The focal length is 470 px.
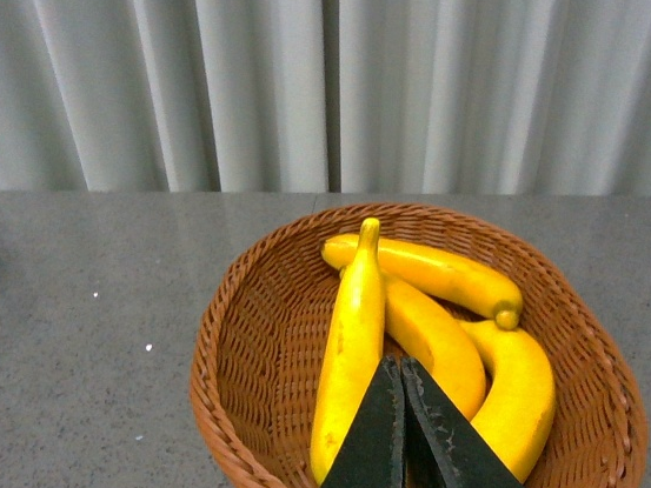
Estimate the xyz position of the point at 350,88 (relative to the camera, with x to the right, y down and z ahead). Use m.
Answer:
(0.031, -0.193, 0.589)

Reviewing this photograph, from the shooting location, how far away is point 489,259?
15.81 inches

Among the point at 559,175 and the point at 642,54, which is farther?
the point at 559,175

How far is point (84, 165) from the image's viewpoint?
2.208 feet

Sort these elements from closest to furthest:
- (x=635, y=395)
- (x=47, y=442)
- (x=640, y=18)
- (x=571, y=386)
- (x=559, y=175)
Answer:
(x=635, y=395)
(x=571, y=386)
(x=47, y=442)
(x=640, y=18)
(x=559, y=175)

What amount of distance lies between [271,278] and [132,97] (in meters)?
0.408

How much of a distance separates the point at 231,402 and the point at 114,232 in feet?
1.227

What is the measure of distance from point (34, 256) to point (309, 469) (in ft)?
1.365

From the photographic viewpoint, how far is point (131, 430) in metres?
0.308

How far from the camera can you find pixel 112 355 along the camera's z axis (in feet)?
1.224

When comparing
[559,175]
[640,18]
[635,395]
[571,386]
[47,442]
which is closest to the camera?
[635,395]

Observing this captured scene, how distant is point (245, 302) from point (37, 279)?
0.265 metres

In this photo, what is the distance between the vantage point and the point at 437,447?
0.068 m

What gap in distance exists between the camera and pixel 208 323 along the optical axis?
0.999ft

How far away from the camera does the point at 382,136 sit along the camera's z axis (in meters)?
0.636

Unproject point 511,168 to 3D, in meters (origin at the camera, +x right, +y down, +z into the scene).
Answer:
(0.253, -0.102, 0.629)

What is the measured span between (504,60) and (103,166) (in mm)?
556

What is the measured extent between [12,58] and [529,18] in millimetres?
647

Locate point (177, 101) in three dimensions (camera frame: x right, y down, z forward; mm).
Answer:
(-194, -187, 630)

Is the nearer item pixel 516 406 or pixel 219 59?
pixel 516 406

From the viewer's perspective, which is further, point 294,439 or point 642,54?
point 642,54

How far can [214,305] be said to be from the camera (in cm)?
32.1

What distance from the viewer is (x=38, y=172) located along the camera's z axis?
700mm
